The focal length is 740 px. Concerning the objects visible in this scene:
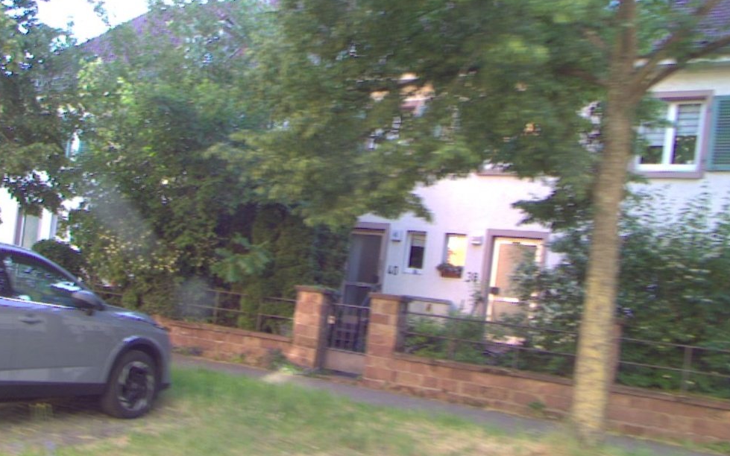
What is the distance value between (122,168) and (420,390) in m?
7.19

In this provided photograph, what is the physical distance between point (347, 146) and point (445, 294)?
7999 mm

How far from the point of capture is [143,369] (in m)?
7.47

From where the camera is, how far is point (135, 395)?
7.37m

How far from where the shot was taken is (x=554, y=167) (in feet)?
26.7

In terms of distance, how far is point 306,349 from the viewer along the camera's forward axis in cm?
1296

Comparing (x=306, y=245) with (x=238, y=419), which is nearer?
(x=238, y=419)

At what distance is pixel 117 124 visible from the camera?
13.2m

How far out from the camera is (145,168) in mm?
14545

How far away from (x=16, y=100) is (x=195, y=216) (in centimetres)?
430

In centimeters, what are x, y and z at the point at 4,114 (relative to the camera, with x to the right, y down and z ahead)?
(-752, -231, 1493)

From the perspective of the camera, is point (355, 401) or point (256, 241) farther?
point (256, 241)

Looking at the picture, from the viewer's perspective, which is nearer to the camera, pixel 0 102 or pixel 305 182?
pixel 305 182

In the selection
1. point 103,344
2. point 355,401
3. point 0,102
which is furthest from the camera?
point 0,102

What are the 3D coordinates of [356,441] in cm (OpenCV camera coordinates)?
(-8, 195, 689)

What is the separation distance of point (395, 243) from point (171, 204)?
5.10 meters

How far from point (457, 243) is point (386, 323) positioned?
4.69m

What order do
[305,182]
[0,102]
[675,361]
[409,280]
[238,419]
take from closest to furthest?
[238,419] → [305,182] → [675,361] → [0,102] → [409,280]

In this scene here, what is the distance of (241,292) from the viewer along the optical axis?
14567 mm

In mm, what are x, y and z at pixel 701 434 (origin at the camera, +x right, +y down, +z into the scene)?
(4490, 2702, 10262)

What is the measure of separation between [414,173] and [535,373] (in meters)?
5.23

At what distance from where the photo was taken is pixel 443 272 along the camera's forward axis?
16239mm

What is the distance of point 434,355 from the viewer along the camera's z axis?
1241 centimetres
